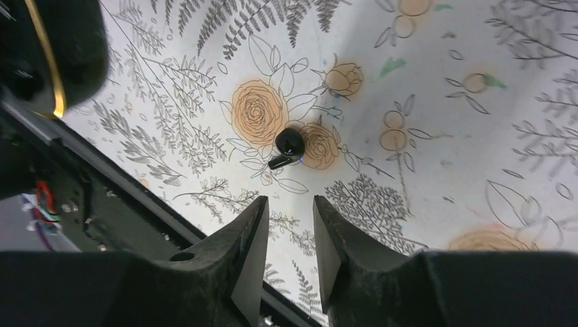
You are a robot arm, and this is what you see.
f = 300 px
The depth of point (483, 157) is 13.0 centimetres.
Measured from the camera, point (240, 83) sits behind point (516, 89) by 6.0 centimetres.
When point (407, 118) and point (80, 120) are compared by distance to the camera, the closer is point (407, 118).
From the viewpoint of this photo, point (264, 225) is 12.7 centimetres away.
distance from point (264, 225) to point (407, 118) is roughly 8.4 centimetres
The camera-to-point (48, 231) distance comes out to 37.3 centimetres.
